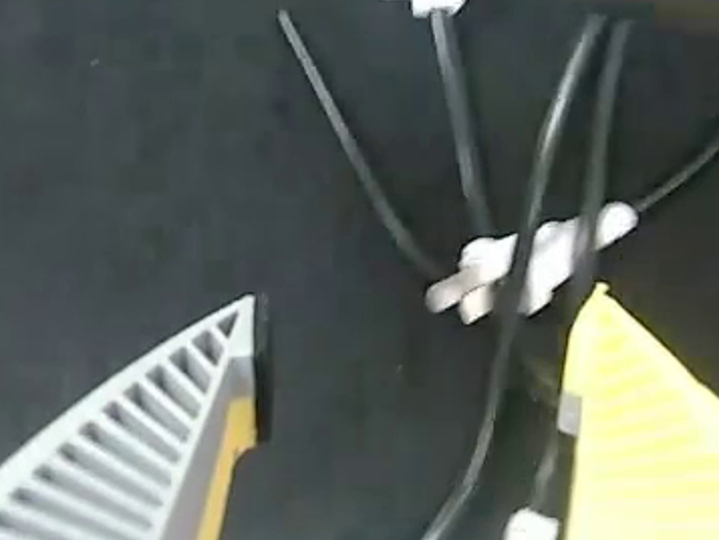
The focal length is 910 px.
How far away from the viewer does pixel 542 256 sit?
0.233 meters

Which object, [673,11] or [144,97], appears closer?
[144,97]

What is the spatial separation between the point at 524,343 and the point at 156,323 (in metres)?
0.091

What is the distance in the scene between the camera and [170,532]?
0.300 ft

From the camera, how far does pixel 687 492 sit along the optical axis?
89mm

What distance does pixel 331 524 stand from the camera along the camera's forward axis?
22.3cm

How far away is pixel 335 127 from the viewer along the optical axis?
233 millimetres

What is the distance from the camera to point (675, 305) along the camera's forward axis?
240 millimetres

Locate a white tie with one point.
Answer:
(548,258)

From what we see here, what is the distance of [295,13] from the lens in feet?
0.772

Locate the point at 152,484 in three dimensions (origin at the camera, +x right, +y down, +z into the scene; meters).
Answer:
(-0.021, 0.022, 0.094)

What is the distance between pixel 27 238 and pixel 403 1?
11.5 cm

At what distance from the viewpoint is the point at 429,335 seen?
231 mm

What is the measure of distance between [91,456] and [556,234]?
0.162m

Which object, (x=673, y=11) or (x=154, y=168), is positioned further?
(x=673, y=11)

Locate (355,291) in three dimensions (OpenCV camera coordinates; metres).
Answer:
(-0.001, 0.005, 0.230)
